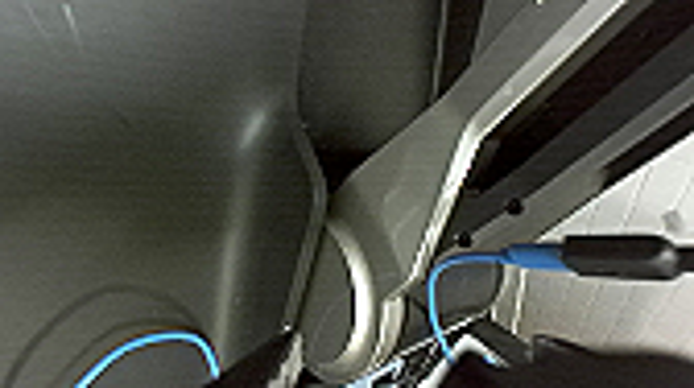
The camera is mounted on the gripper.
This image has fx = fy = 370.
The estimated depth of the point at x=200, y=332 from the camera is 246mm.
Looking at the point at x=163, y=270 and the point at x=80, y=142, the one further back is the point at x=163, y=270.
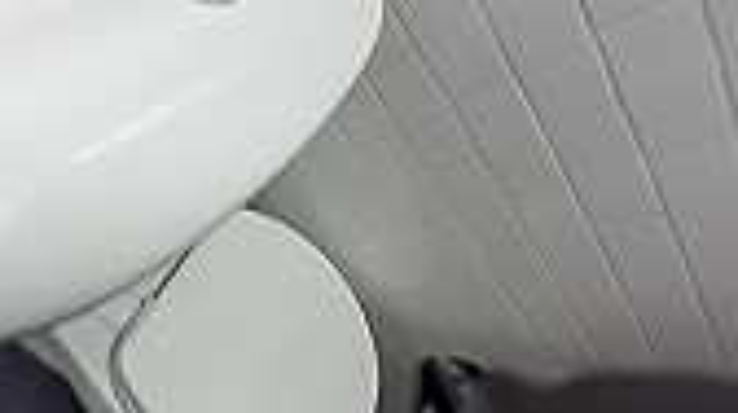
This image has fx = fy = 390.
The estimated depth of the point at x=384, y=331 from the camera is 856mm.
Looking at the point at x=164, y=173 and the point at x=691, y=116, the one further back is the point at x=691, y=116.
